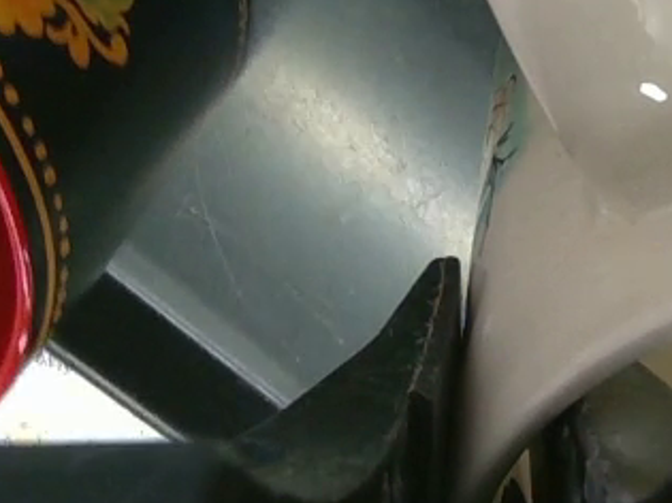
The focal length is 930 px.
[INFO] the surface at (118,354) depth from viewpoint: 28.7 centimeters
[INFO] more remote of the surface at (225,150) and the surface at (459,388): the surface at (225,150)
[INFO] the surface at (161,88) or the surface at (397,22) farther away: the surface at (397,22)
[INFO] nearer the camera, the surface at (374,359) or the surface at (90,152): the surface at (374,359)
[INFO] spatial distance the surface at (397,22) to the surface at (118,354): 13.0 centimeters
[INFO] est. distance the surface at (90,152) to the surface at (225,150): 10.5 centimeters
